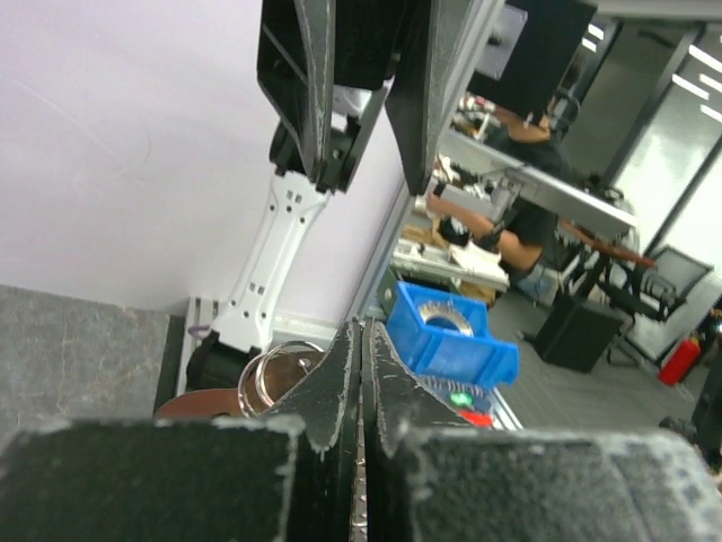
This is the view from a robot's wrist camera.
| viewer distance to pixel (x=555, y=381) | 299.1 cm |
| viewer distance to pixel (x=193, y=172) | 74.4 cm |
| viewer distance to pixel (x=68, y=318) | 69.1 cm |
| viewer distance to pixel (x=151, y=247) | 78.6 cm |
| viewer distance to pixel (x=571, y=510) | 3.0 cm |
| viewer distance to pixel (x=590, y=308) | 309.5 cm |
